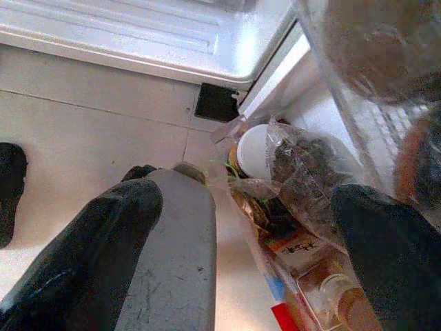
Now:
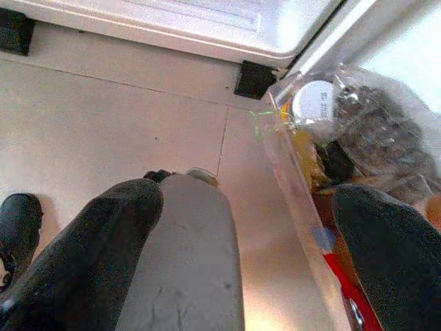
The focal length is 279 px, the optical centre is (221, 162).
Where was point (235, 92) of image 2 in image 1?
[195, 114]
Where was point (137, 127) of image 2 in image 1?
[93, 151]
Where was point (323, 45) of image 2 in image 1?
[265, 83]
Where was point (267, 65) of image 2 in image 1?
[227, 87]
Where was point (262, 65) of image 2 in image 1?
[222, 87]
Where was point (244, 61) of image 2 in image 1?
[203, 83]
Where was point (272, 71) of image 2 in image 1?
[232, 94]
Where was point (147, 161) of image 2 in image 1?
[104, 185]
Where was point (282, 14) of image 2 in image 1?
[239, 38]
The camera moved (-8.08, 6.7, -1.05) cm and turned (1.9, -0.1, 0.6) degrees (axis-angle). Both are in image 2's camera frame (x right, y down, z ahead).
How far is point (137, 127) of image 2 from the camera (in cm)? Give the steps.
In image 1: (93, 151)
Lens distortion: small
With the camera's turn undone = (93, 151) rotated by (-1.9, 0.1, -0.6) degrees = (94, 162)
Shift in x = 94 - 137 = -43 px
Pixels from centre = 94 - 221 = -127 px
Depth = (focal length × move right - pixels from centre × move ahead) / shift = (279 × (-8.08) - (-127) × (-1.05)) / (-43) = (-2254.32 - 133.35) / (-43) = -2387.67 / (-43) = 55.5 cm
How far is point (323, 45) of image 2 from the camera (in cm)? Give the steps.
In image 1: (265, 83)
Lens distortion: small
With the camera's turn undone = (265, 83) rotated by (-1.9, 0.1, -0.6) degrees = (264, 92)
Shift in x = 264 - 323 = -59 px
Pixels from centre = 264 - 221 = 43 px
Depth = (focal length × move right - pixels from centre × move ahead) / shift = (279 × (-8.08) - 43 × (-1.05)) / (-59) = (-2254.32 - (-45.15)) / (-59) = -2209.17 / (-59) = 37.4 cm
